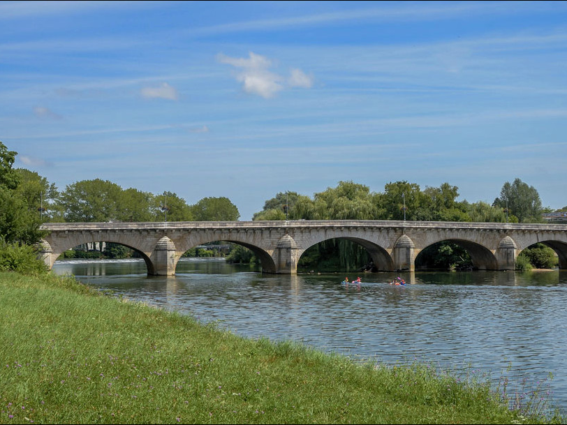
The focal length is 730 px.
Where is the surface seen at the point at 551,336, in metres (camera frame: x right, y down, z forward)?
(11.36, 5.25, 30.40)

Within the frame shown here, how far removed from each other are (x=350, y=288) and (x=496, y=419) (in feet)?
140

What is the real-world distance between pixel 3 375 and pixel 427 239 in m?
66.1

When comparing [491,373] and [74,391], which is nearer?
[74,391]

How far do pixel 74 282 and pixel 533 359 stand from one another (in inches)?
904

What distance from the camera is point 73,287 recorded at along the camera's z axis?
3494cm

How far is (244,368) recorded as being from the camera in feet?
53.1

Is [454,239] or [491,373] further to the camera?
[454,239]

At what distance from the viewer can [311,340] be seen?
2852 centimetres

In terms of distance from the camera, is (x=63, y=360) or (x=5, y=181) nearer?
(x=63, y=360)

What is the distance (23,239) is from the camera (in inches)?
1929

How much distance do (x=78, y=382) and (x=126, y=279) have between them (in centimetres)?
5421

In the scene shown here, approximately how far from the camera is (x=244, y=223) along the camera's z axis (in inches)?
2769

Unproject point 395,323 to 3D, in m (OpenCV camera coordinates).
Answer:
(5.35, 5.30, 34.51)

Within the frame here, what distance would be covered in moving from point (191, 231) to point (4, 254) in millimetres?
28288

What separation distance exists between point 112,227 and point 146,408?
2191 inches

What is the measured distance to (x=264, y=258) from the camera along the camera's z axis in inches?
2951

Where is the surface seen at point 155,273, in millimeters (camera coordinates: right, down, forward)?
(-12118, 5760, 69332)

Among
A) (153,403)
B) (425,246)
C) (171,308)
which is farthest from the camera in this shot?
(425,246)

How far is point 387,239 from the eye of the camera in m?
75.2

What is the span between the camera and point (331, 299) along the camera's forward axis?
47601 millimetres

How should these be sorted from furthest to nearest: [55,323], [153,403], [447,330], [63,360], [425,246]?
[425,246] > [447,330] > [55,323] > [63,360] > [153,403]

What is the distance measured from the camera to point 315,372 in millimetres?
16796
